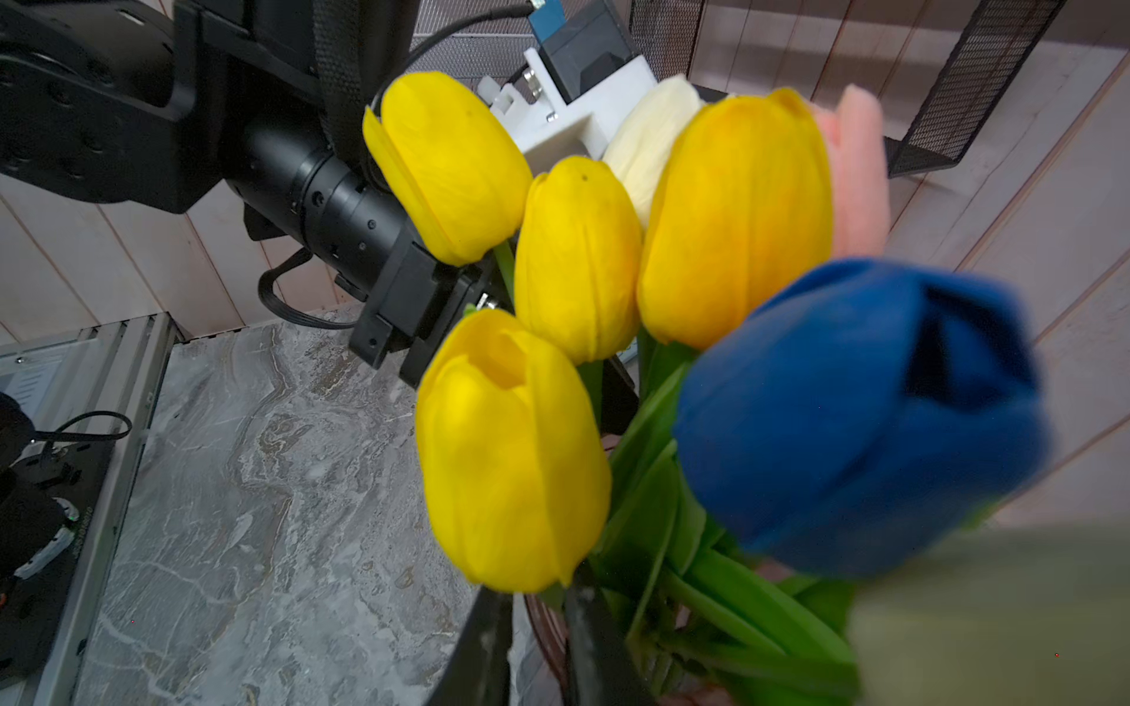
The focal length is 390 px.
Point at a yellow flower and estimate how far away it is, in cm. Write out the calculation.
Location: (449, 157)
Endpoints: (396, 195), (503, 129)
Size in pixels = sqrt((503 - 396)^2 + (195 - 129)^2) = 126 px
Actual size ≈ 3.1 cm
Depth = focal length * actual size / size in pixels = 390 * 3.1 / 126 = 9.6 cm
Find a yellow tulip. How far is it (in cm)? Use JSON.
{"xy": [739, 229], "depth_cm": 6.9}
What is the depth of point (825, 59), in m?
0.436
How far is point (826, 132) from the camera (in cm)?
8.4
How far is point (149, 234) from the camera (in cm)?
50.2
